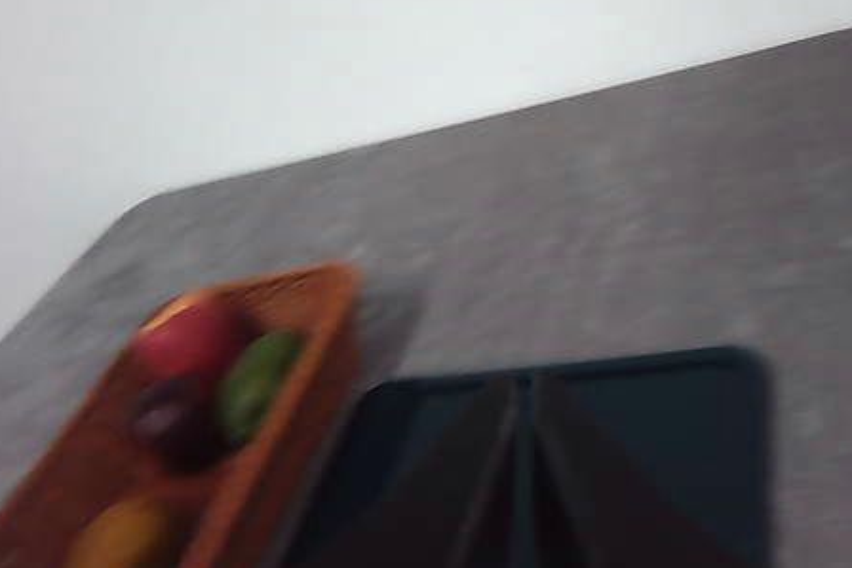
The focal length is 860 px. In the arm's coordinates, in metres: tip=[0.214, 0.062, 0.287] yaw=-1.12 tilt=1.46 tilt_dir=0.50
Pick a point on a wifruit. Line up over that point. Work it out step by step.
Wifruit: pixel (120, 557)
Spot straight below the gripper: below the picture
Error right in the picture ≈ -0.323 m
Error up in the picture ≈ 0.223 m
Picture right, in the arm's axes = (cos(yaw), sin(yaw)) = (cos(-1.12), sin(-1.12)) = (0.436, -0.900)
Picture up, in the arm's axes = (-sin(yaw), cos(yaw)) = (0.900, 0.436)
Move = error right × picture right + error up × picture up = -0.323 × (0.436, -0.900) + 0.223 × (0.900, 0.436) = (0.060, 0.388) m
New position = tip + move = (0.214, 0.062) + (0.060, 0.388) = (0.274, 0.450) m
Length of the move = √(0.060² + 0.388²) = 0.393 m
Lined up to begin with (within 0.02 m)? 0.393 ≥ 0.02, so no
